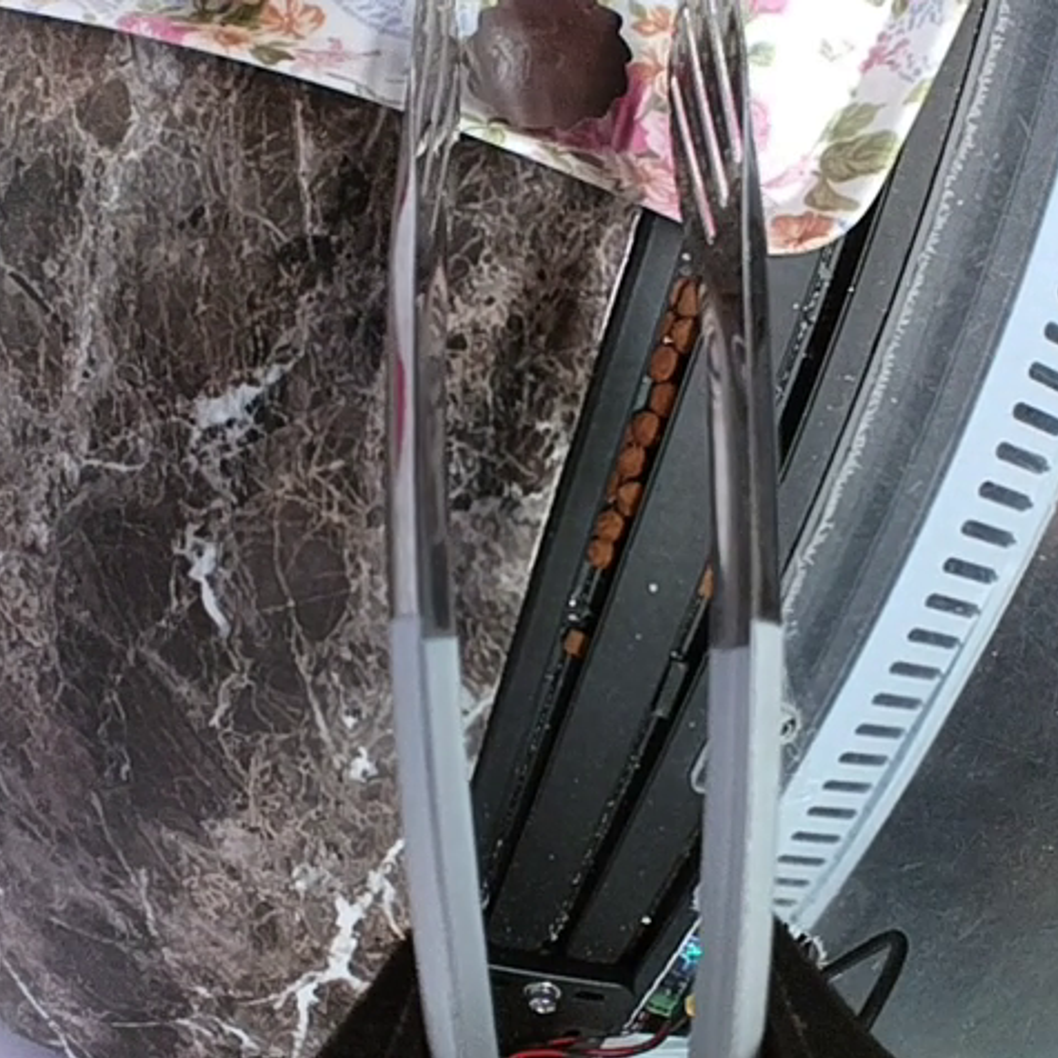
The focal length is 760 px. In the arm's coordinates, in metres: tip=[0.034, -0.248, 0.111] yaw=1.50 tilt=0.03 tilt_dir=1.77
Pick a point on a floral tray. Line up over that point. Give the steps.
Floral tray: pixel (872, 54)
Spot straight below the gripper: (579, 588)
Offset right in the picture ≈ 0.065 m
Offset up in the picture ≈ 0.126 m
Picture right, in the arm's axes = (cos(yaw), sin(yaw)) = (cos(1.50), sin(1.50)) = (0.071, 0.997)
Picture up, in the arm's axes = (-sin(yaw), cos(yaw)) = (-0.997, 0.071)
Move = offset right × picture right + offset up × picture up = 0.065 × (0.071, 0.997) + 0.126 × (-0.997, 0.071) = (-0.121, 0.074) m
Target = tip + move = (0.034, -0.248) + (-0.121, 0.074) = (-0.087, -0.174) m
Distance to move = √((-0.121)² + 0.074²) = 0.142 m
Already lined up (within 0.02 m)? 0.142 ≥ 0.02, so no
